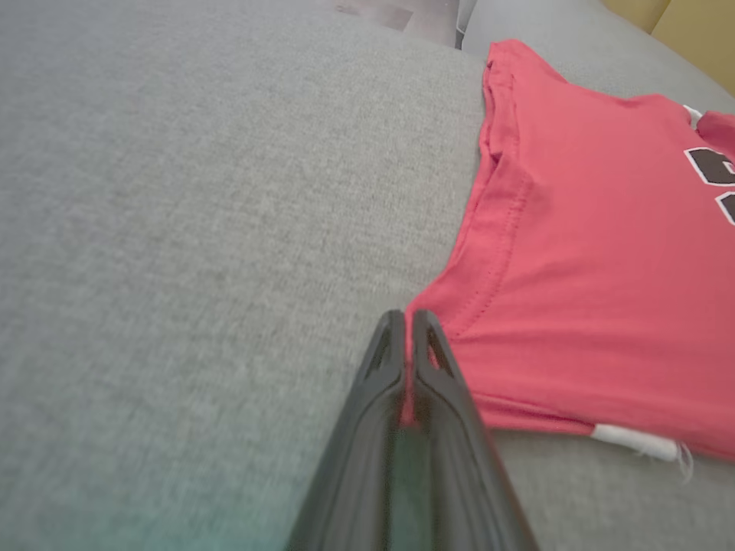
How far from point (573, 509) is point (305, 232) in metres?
0.109

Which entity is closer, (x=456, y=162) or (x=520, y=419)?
(x=520, y=419)

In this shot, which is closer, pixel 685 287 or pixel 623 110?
pixel 685 287

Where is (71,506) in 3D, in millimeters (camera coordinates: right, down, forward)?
(-58, 45, 74)

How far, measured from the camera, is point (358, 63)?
0.223 metres

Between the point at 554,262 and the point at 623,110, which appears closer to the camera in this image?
the point at 554,262

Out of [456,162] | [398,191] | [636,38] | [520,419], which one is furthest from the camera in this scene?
[636,38]

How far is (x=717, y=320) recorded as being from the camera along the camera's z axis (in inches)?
4.95

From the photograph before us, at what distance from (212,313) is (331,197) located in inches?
2.29

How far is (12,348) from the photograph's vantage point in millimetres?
90

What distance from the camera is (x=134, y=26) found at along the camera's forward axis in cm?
20.9

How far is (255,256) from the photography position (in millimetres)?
116

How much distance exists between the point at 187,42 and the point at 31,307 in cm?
16.7

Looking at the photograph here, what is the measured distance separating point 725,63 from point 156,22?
127.5cm

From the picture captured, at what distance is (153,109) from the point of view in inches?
6.11

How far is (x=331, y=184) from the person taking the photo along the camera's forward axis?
14.2 centimetres

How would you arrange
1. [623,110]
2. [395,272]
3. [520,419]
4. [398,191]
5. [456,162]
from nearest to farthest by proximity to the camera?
[520,419] < [395,272] < [398,191] < [456,162] < [623,110]

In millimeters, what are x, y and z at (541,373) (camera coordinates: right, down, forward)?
(50, 28, 101)

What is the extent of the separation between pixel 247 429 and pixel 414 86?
20.0cm

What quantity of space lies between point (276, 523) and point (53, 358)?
0.064 meters

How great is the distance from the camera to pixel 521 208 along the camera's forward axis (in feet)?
0.482

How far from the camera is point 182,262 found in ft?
0.363

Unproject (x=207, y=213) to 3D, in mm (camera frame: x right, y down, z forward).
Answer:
(-50, -19, 123)
